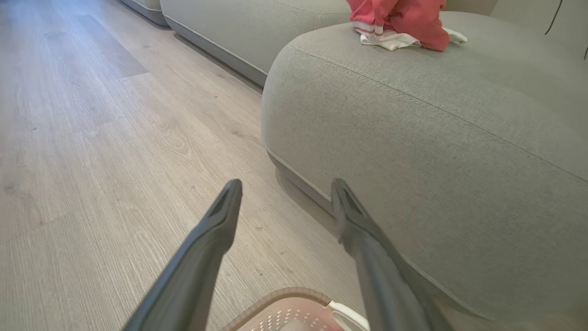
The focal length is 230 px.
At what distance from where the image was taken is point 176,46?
1.21 metres

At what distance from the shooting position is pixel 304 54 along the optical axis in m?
0.38

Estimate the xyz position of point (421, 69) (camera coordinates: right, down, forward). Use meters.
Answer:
(0.181, -0.124, 0.306)

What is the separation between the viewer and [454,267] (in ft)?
0.98

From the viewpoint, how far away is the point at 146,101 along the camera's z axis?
80.5cm

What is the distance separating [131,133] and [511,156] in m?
0.85

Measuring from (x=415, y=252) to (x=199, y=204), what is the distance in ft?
1.46

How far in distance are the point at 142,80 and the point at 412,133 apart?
1039 mm

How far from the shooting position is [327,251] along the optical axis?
18.84 inches

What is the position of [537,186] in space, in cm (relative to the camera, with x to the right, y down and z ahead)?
(25.8, 3.0, 22.1)

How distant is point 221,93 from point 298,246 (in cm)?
68.6

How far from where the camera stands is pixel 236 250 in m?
0.46

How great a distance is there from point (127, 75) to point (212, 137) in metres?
0.58

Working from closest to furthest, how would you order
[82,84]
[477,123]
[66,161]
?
[477,123] → [66,161] → [82,84]

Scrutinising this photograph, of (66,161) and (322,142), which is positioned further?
(66,161)

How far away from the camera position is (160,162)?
602 mm

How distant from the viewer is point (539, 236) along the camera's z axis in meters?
0.23

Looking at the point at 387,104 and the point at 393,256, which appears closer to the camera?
the point at 393,256

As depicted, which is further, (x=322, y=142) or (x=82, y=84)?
(x=82, y=84)

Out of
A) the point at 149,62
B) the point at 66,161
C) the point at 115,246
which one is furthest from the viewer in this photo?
the point at 149,62

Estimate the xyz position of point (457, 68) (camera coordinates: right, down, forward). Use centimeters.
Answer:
(23.5, -12.7, 30.9)

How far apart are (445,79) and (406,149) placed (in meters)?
0.11

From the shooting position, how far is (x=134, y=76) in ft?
3.04
